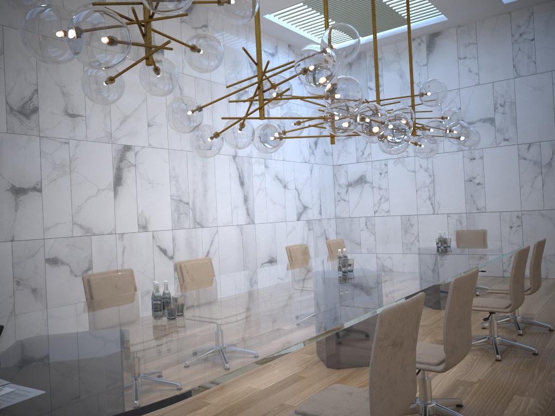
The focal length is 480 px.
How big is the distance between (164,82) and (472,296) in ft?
8.36

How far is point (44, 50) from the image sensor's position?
228 centimetres

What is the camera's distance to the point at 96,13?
2.12 m

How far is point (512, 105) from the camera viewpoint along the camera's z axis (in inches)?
357

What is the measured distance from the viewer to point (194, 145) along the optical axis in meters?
3.96

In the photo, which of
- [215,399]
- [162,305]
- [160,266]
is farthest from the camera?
[160,266]

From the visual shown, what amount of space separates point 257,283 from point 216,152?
1.16m

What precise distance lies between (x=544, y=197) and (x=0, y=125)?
8.71 metres

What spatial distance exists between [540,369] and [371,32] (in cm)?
777

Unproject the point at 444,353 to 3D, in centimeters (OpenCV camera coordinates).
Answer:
(108, 94, 311)

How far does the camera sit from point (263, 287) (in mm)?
3839

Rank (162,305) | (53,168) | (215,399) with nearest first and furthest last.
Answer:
(162,305) < (215,399) < (53,168)

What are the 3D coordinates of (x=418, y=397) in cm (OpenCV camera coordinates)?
(95, 128, 324)

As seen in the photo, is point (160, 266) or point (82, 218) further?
point (160, 266)

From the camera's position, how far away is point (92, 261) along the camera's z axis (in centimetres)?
633

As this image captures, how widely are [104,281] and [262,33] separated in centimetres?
686

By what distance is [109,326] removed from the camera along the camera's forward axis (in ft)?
8.79

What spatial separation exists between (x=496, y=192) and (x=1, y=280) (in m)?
8.35

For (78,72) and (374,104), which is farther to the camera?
(78,72)

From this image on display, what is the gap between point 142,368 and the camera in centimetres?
189

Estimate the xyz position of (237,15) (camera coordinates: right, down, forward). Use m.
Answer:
(-0.26, -1.26, 3.14)

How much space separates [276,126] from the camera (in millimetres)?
4352

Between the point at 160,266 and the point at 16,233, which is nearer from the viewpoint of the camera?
the point at 16,233
